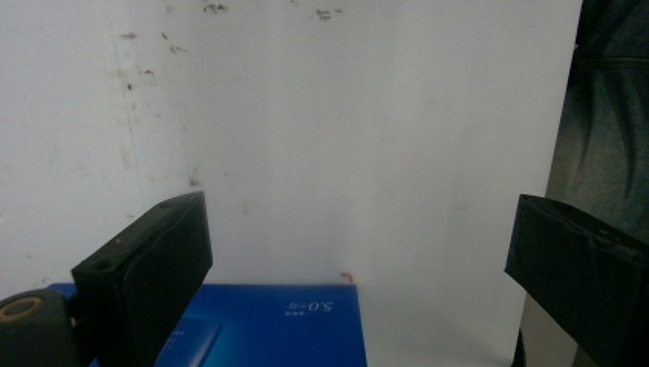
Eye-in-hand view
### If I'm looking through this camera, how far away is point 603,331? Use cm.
Around 6.5 centimetres.

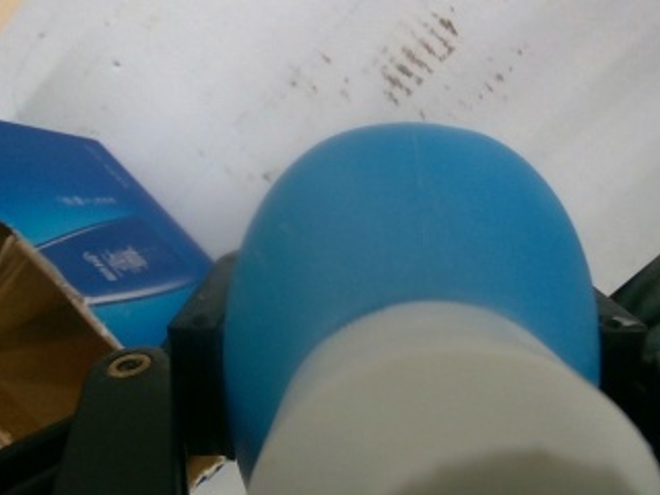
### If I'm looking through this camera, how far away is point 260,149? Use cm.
Around 36.5 centimetres.

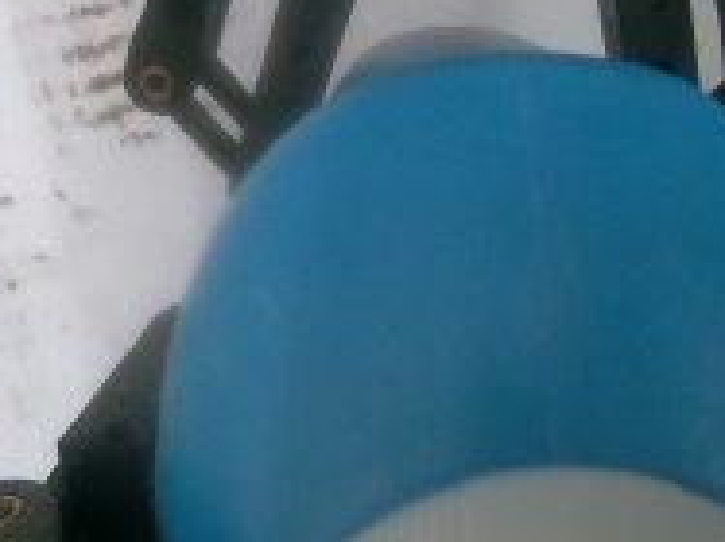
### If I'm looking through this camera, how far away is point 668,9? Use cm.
Around 12.0 centimetres.

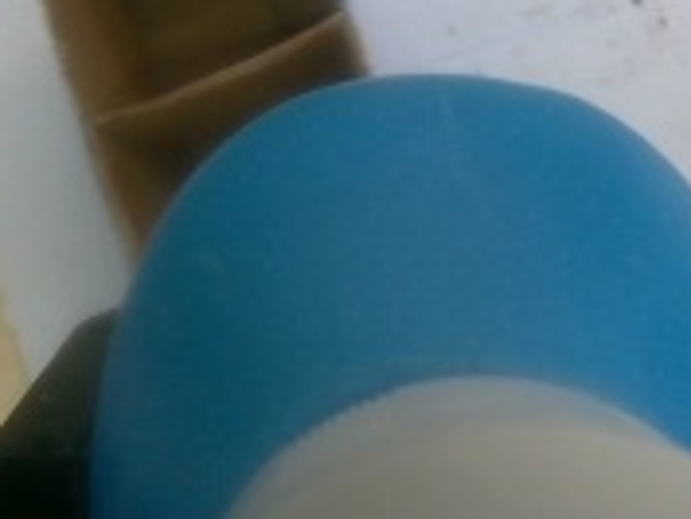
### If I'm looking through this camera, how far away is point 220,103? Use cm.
Around 29.4 centimetres.

